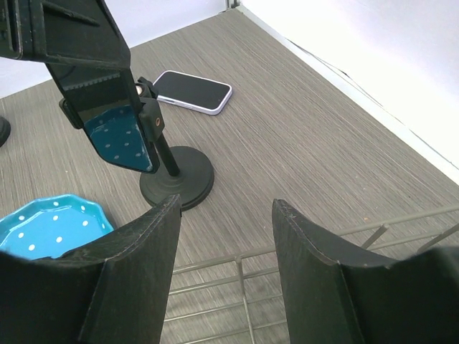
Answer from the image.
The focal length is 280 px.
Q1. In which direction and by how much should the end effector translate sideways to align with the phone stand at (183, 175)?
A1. left: 67 mm

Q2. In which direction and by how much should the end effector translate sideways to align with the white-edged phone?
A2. left: 43 mm

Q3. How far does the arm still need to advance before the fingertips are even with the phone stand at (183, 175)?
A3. 179 mm

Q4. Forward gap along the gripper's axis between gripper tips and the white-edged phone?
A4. 352 mm

